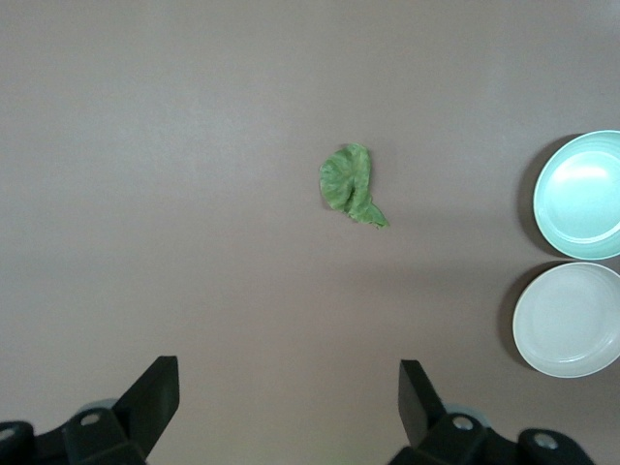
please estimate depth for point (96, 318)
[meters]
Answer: About 0.648 meters.
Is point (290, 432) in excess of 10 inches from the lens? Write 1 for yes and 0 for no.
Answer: 1
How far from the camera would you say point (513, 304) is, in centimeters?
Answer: Estimated at 63.0 centimeters.
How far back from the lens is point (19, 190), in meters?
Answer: 0.614 meters from the camera.
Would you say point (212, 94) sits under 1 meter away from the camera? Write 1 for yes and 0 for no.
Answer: 1
